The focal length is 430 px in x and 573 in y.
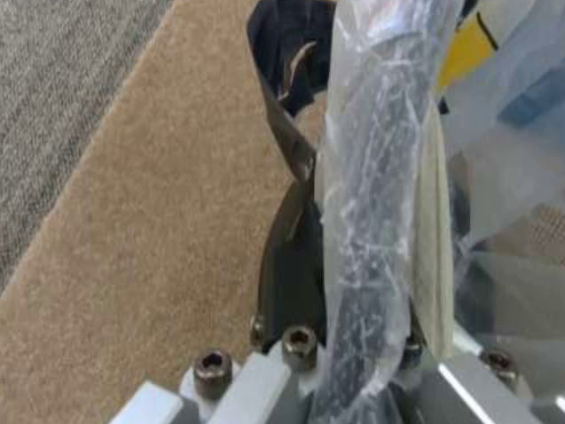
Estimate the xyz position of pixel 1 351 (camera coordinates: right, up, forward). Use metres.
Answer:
(-0.217, -0.081, 0.328)

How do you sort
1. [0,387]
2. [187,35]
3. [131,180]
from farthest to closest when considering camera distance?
[187,35], [131,180], [0,387]

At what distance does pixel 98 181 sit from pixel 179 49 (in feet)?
0.406

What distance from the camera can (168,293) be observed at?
346 millimetres

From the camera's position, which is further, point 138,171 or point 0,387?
point 138,171

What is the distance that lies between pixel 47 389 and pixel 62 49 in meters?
0.246

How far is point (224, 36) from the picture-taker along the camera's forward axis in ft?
1.404

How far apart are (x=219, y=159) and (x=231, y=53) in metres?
0.087

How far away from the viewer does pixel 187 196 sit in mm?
374

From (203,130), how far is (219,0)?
4.50 inches

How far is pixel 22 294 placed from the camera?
1.125 feet

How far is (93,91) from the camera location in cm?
41.2

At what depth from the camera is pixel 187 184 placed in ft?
1.239

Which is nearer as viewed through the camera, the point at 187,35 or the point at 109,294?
the point at 109,294

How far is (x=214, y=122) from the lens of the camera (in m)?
0.398

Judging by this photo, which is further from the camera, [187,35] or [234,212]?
[187,35]

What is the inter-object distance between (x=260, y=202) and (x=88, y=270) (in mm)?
147

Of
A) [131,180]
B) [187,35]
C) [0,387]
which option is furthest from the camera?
[187,35]

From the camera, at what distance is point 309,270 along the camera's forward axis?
11.3 centimetres

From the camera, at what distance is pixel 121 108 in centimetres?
39.9

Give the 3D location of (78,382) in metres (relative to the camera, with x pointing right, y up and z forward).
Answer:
(-0.154, -0.097, 0.323)

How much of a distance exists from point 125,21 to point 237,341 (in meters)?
0.270

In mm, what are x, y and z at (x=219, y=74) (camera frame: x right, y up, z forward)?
(-59, 97, 414)
